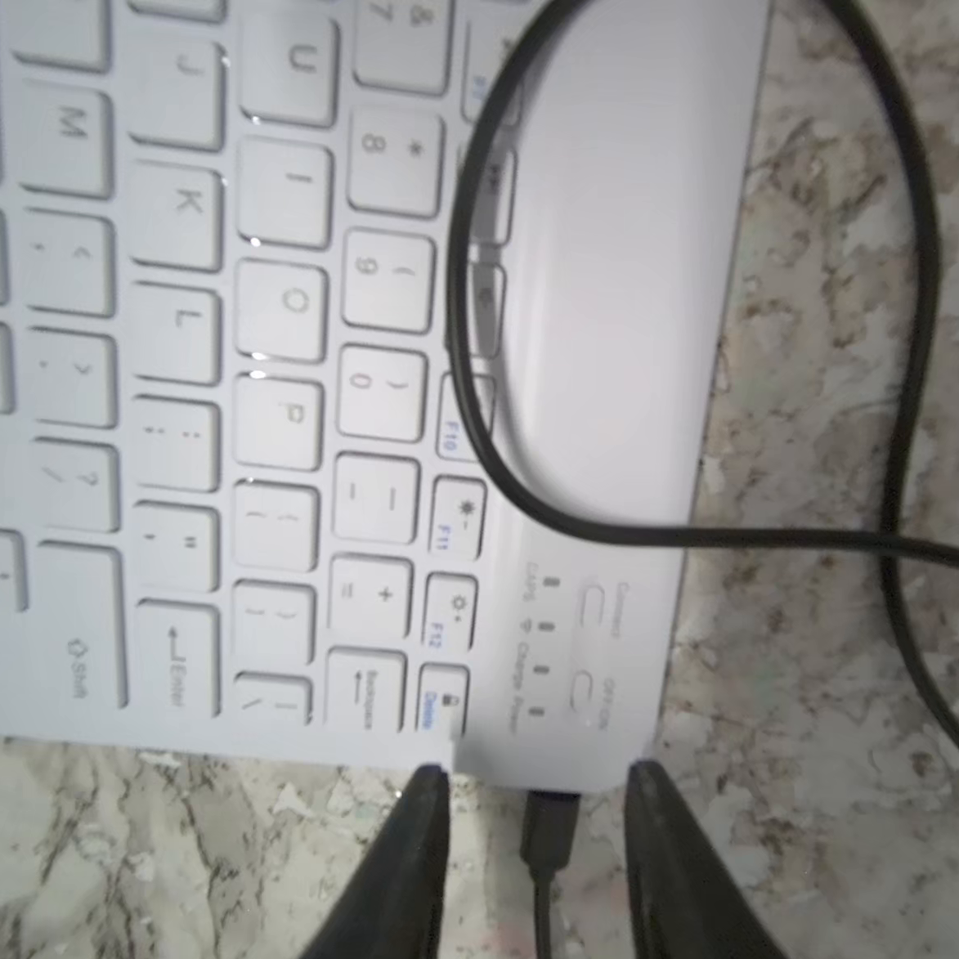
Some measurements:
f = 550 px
### How big is the sideways gap from the hand to the slim white rectangular wireless keyboard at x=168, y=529, and which way?
[A] left: 64 millimeters [B] right: 64 millimeters
A

### Which way, up or down in its own camera frame, should the end effector shift to point directly at the slim white rectangular wireless keyboard?
[A] up [B] down
A

### Robot, how far forward along the gripper's pointing direction is the slim white rectangular wireless keyboard from your fingertips?
[A] 10 millimeters [B] 5 millimeters [C] 3 millimeters [D] 20 millimeters
D

